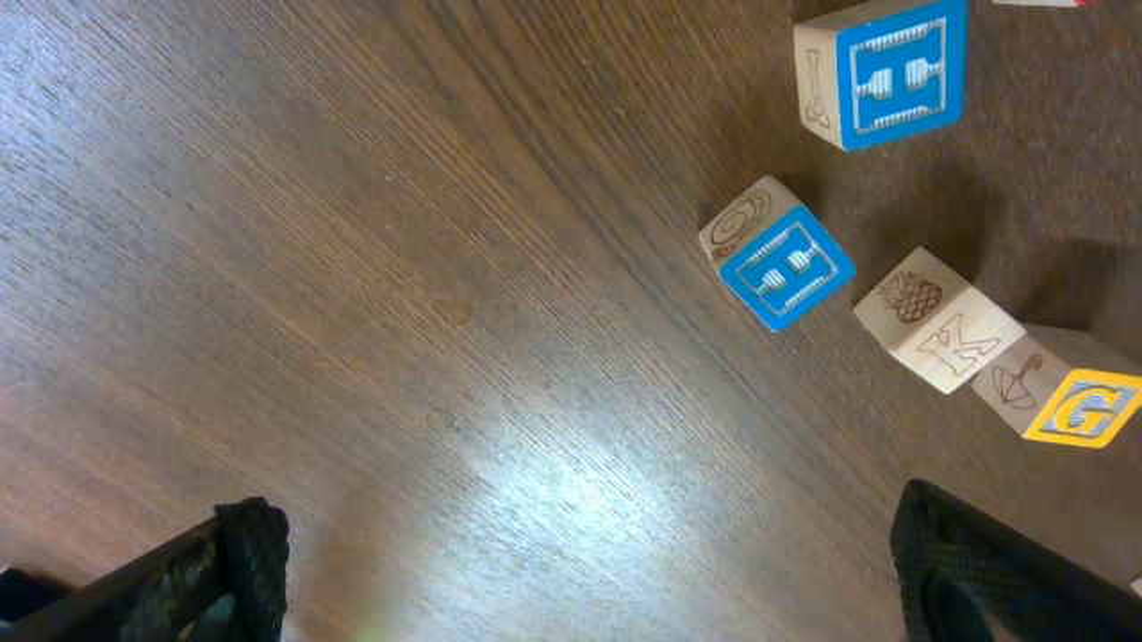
I'd like to know the width of the plain wooden block @ 937,323.
1: 0.020 meters
2: 0.040 meters
Answer: 2
What distance separates the plain wooden block @ 937,323 from the camera?
1: 0.713 meters
2: 0.353 meters
3: 0.175 meters
Answer: 3
